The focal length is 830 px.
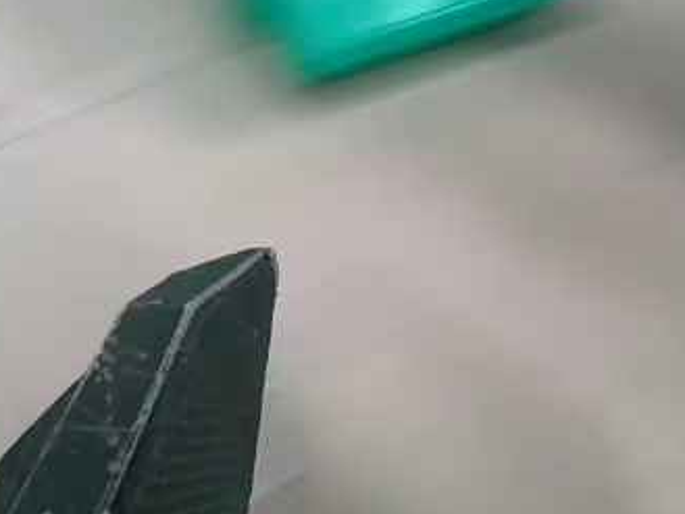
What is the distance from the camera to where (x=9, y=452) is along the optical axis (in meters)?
0.069

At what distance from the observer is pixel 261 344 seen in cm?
9.7

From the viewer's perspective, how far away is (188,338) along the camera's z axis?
0.240 feet

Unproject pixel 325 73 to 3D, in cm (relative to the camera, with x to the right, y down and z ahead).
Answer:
(-0.4, -5.1, 22.8)

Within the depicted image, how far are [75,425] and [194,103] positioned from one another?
0.186 metres

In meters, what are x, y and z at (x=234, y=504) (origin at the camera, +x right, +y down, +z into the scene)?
(-0.010, 0.024, 0.081)

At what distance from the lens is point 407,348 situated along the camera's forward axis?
6.60 inches

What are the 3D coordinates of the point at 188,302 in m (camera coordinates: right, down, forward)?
(-0.014, 0.004, 0.078)

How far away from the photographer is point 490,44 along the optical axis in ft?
0.833

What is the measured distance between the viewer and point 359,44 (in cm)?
22.5

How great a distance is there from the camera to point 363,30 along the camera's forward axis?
0.225 m

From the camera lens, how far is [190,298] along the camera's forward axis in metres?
0.079

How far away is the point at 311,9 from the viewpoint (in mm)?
222
